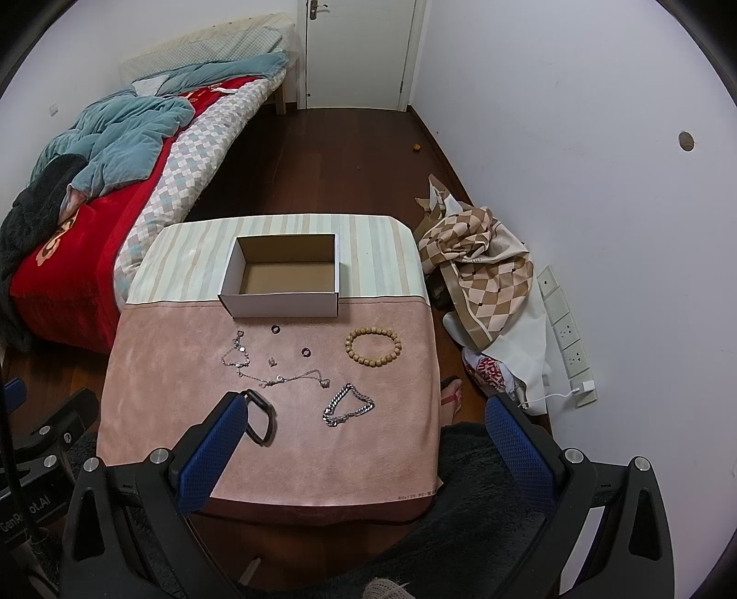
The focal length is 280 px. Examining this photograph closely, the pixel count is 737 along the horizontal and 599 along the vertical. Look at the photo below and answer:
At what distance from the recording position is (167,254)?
0.496m

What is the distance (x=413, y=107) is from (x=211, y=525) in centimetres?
284.6

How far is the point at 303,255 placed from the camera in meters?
0.494

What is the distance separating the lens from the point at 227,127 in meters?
0.839

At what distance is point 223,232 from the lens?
21.07 inches

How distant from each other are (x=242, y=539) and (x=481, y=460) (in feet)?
2.345

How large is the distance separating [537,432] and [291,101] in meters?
2.652

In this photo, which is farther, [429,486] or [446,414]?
[446,414]

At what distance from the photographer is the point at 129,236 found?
466 mm

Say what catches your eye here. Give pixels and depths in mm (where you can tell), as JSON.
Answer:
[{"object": "silver chain bracelet", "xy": [348, 406]}, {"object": "black band", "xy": [258, 419]}, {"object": "open white cardboard box", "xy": [281, 306], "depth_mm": 424}, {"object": "wooden bead bracelet", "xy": [373, 347]}, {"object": "pink cloth", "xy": [175, 368], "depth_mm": 382}]

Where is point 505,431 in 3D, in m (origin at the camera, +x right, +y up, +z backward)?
(0.051, -0.044, -0.089)

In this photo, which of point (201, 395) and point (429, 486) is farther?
point (201, 395)

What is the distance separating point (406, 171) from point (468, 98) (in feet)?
1.883

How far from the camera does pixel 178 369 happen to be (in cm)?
38.3

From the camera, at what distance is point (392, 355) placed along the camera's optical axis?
43.0 cm

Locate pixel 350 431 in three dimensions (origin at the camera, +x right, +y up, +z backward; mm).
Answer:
(-22, -164, -371)

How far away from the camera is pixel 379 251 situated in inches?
21.07

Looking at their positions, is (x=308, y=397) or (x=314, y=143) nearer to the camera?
(x=308, y=397)
